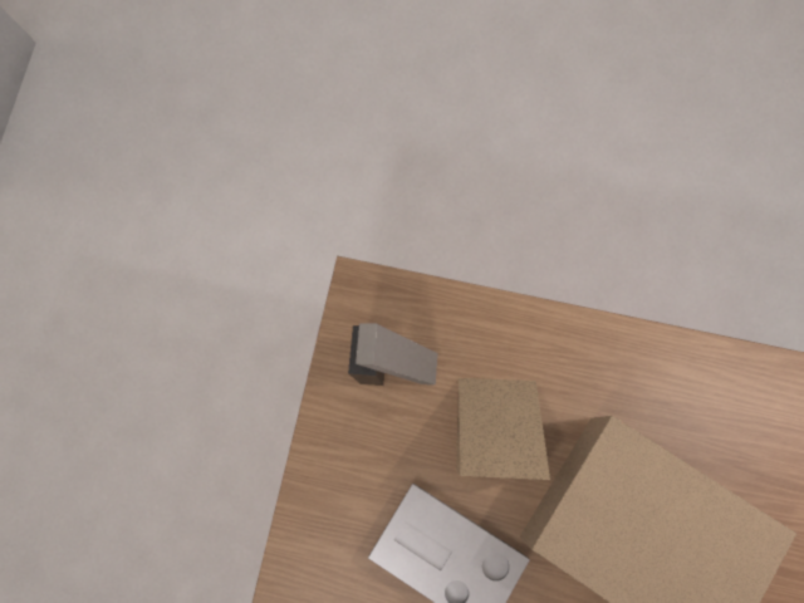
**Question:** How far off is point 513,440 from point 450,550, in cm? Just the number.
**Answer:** 16.8

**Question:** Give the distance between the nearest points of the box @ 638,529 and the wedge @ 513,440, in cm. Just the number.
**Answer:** 2.3

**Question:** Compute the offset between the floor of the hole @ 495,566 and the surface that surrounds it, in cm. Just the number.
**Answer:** 1.1

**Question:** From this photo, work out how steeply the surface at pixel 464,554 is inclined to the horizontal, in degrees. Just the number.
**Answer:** 0

